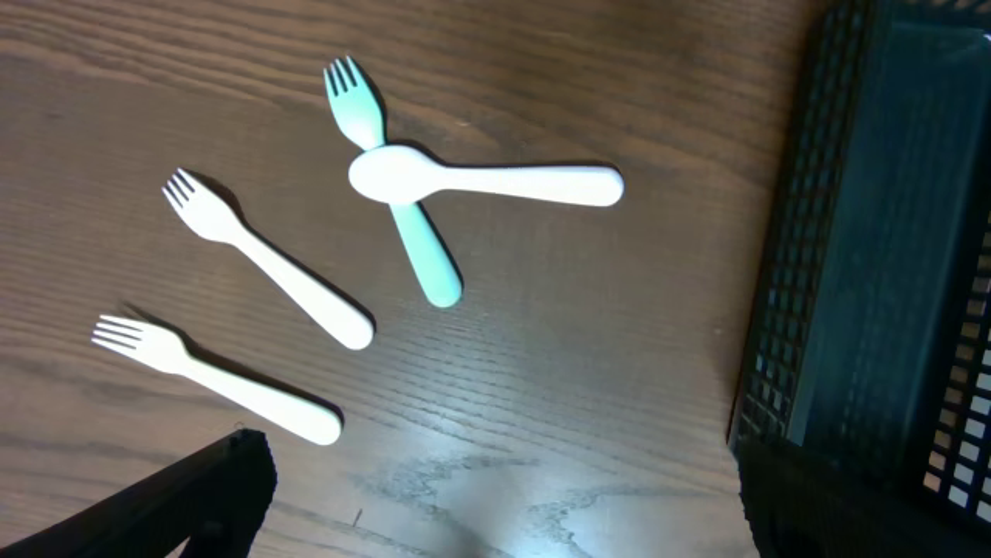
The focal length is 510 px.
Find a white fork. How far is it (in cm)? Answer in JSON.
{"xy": [202, 208], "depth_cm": 30.5}
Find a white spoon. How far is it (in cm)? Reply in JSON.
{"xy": [397, 175], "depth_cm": 29.4}
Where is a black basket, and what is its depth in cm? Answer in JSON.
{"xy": [864, 377], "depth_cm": 28.7}
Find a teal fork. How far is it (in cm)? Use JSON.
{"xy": [356, 109], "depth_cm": 29.2}
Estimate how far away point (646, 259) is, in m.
0.30
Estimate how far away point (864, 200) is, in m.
0.28
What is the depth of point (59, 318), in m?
0.32
